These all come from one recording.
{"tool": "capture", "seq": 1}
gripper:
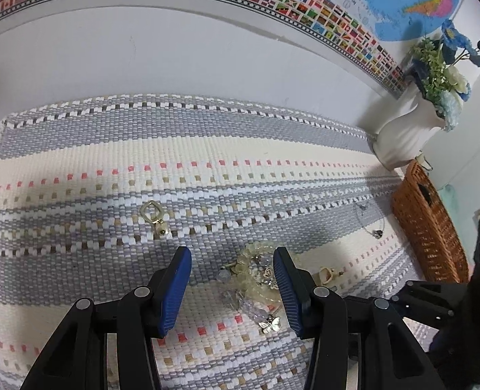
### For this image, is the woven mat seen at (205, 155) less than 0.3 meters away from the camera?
Yes.

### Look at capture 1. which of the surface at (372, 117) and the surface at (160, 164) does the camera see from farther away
The surface at (372, 117).

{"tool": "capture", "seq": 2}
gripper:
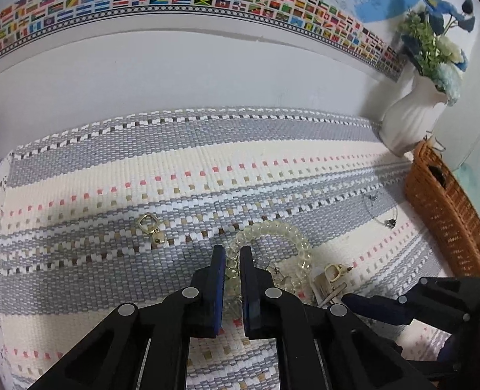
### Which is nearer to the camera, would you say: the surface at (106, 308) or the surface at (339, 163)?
The surface at (106, 308).

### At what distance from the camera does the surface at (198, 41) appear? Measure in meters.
Roughly 0.17 meters.

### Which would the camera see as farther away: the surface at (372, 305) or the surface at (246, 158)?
The surface at (246, 158).

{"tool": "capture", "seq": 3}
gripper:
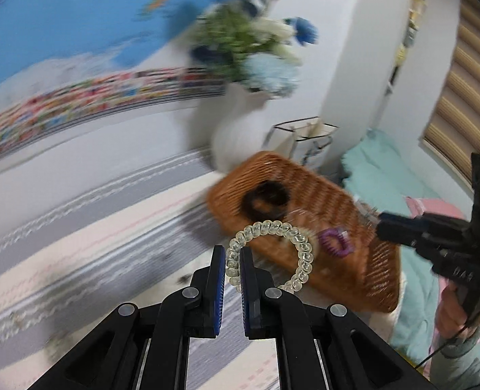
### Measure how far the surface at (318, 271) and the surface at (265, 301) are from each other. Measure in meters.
Roughly 0.21 meters.

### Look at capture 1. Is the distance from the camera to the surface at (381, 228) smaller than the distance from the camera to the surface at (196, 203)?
No.

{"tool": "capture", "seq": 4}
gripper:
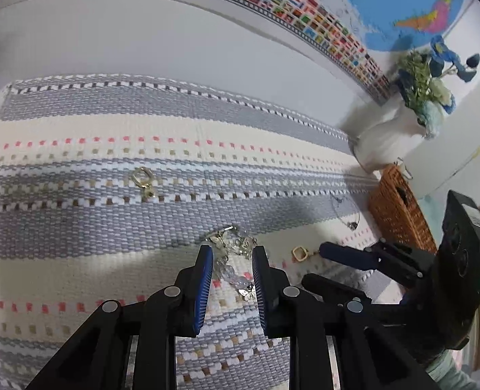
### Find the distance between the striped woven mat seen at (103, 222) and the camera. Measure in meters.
Roughly 0.11 meters.

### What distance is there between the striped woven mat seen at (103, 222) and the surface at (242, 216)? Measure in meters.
Roughly 0.11 meters.

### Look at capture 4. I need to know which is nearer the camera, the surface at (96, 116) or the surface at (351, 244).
The surface at (96, 116).

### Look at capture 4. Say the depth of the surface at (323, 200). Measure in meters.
Roughly 0.25 meters.

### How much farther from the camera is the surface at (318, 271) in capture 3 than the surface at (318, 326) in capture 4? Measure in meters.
0.20 meters.

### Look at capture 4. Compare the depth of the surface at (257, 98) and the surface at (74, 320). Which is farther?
The surface at (257, 98).

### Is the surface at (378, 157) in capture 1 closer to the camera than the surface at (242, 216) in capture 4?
No.

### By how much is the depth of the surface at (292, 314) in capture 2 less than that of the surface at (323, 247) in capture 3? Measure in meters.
0.22 meters.

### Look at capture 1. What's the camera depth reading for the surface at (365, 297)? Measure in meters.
Roughly 0.16 meters.

